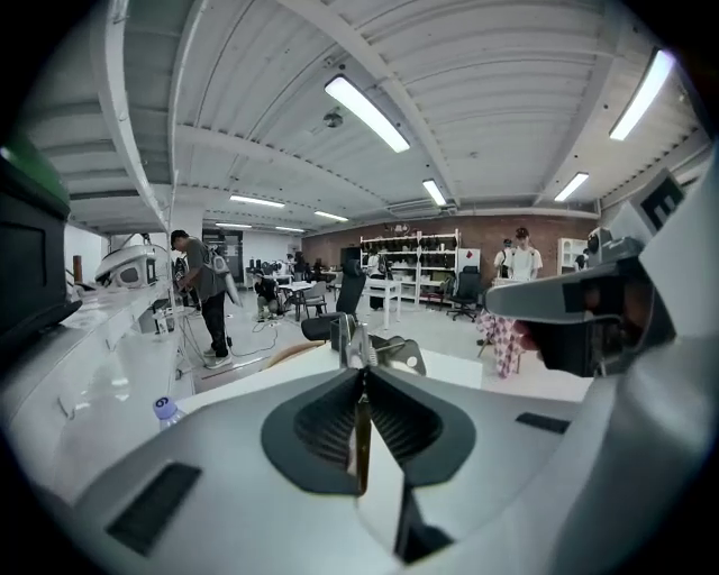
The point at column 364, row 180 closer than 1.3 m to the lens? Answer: nope
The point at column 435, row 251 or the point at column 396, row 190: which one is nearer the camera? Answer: The point at column 396, row 190 is the nearer one.
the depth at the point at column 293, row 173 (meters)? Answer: I'd estimate 2.51 m.
